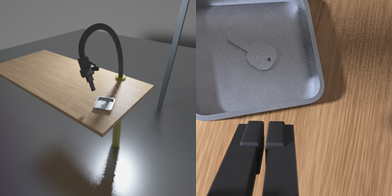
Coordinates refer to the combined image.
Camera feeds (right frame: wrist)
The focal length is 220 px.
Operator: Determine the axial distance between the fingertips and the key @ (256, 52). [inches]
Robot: Roughly 4.3 inches.
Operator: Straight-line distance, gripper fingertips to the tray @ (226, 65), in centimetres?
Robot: That's about 11.3 centimetres.
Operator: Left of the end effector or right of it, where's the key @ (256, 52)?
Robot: Pretty sure it's left.
